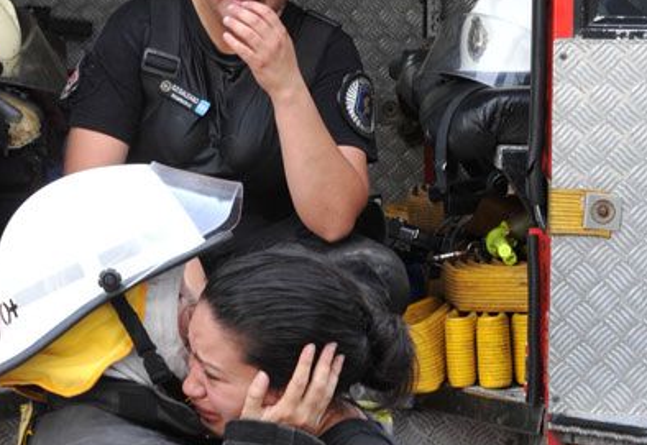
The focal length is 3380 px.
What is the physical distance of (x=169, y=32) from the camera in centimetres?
699

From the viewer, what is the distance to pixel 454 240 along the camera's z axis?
25.3 ft

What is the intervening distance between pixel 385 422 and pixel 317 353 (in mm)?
625

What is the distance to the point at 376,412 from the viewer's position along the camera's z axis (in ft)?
14.7

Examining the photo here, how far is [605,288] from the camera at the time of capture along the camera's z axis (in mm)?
6121

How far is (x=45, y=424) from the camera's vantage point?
413 centimetres

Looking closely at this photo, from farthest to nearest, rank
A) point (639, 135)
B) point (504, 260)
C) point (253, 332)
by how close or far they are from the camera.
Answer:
point (504, 260), point (639, 135), point (253, 332)

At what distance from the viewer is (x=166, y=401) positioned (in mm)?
4021

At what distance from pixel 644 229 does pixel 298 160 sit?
2.38ft

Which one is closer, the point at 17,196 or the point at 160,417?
the point at 160,417

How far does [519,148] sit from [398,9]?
11.3 feet

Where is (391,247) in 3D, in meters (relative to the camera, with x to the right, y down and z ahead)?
(0.16, 0.06, 7.92)

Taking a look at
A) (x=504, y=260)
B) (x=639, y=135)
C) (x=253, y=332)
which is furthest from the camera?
(x=504, y=260)

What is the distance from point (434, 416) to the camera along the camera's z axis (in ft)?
23.2

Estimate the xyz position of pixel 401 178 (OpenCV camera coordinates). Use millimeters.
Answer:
(226, -128, 9784)

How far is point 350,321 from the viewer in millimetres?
3915

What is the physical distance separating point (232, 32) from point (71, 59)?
10.7 ft

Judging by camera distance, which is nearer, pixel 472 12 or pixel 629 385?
pixel 629 385

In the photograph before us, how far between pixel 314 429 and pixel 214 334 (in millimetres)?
160

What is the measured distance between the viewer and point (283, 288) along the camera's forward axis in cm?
388

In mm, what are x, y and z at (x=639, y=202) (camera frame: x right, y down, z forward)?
(570, -36, 6092)

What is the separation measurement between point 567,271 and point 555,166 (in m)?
0.19

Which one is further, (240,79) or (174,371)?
(240,79)
